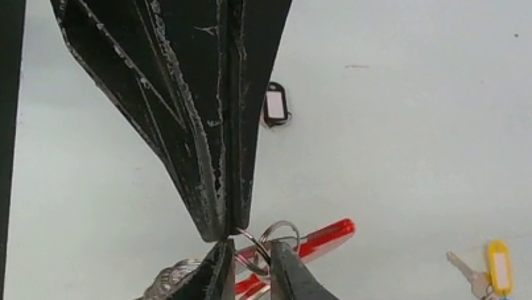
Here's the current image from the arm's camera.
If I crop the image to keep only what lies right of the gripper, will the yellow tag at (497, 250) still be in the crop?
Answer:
yes
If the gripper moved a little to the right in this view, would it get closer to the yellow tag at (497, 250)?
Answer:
yes
